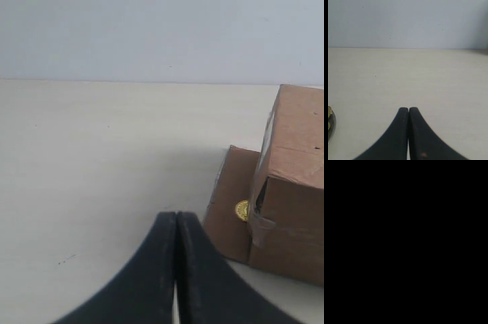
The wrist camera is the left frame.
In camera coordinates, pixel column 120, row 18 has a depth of 61 centimeters.
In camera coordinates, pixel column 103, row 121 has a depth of 55 centimeters.
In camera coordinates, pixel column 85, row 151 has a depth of 49 centimeters.
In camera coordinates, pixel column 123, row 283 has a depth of 7 centimeters.
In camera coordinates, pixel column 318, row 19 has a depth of 58 centimeters.
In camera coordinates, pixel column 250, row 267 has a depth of 32 centimeters.
